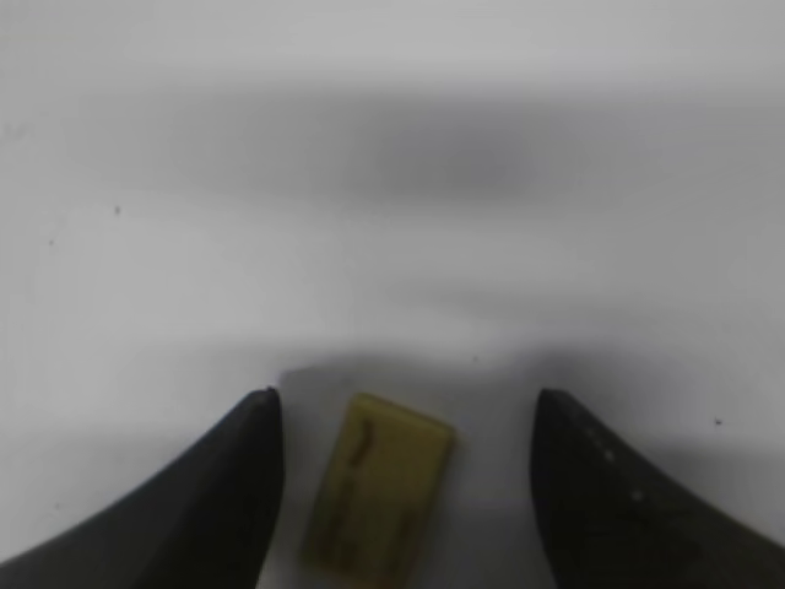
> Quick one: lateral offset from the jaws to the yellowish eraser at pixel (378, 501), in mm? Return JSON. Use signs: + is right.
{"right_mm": -5}
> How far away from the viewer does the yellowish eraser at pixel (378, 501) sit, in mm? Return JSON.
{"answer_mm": 118}
